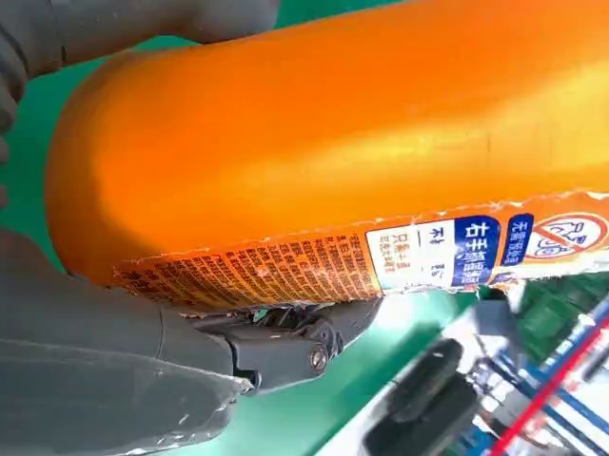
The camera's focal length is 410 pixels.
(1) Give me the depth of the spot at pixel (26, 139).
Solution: 0.19 m
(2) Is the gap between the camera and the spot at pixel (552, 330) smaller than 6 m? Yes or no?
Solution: Yes
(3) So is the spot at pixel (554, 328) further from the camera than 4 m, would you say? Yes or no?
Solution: No
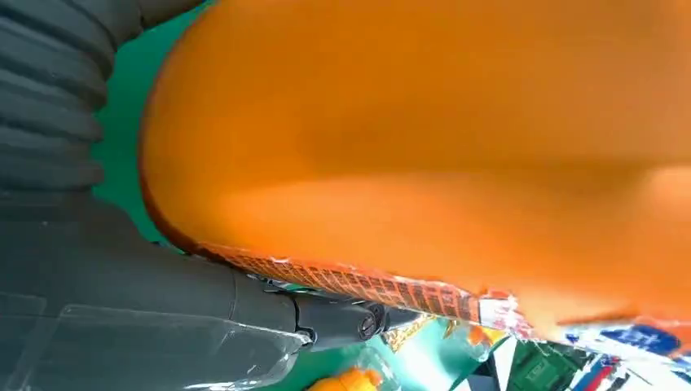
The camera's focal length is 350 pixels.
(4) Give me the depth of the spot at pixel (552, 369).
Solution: 2.42 m
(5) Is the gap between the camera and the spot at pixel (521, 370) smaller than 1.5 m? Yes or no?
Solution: No
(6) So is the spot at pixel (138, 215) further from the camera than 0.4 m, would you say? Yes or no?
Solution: No
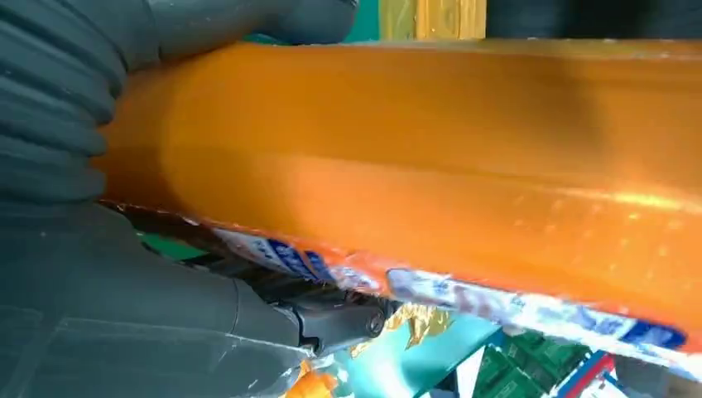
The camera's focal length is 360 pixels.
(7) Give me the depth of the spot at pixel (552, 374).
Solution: 2.59 m
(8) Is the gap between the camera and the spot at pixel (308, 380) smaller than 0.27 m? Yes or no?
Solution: No
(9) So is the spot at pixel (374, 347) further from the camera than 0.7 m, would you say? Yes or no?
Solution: No
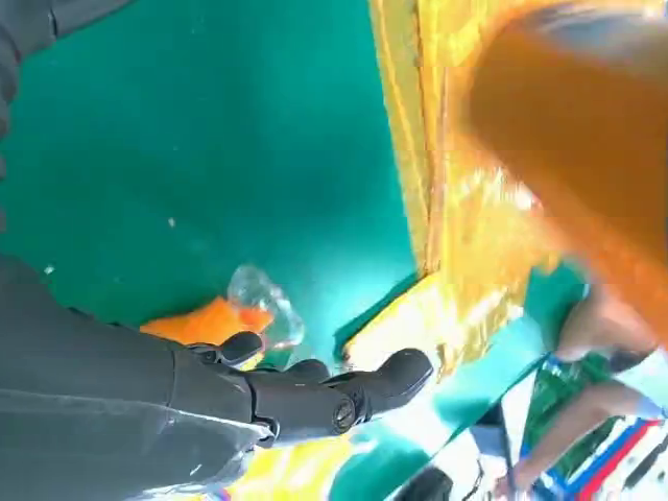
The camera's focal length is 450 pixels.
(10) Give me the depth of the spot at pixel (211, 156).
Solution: 0.25 m
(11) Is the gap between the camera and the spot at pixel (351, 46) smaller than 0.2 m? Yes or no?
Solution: No
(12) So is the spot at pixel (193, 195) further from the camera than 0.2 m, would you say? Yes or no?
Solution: Yes
